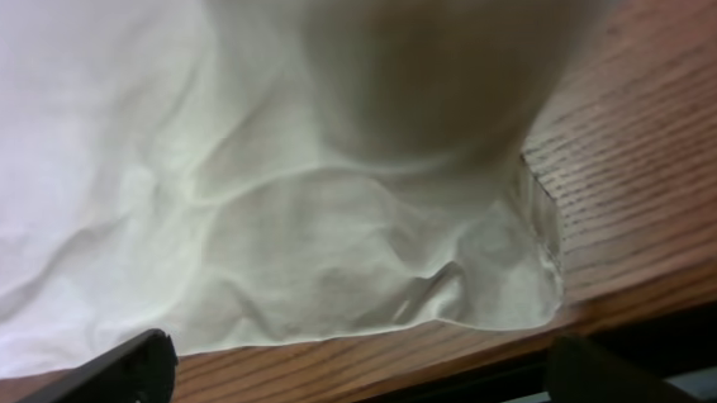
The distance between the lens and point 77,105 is 14.2 centimetres.
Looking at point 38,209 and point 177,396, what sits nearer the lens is point 38,209.
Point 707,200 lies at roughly 13.9 centimetres from the camera.
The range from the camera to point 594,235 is 14.9 centimetres.
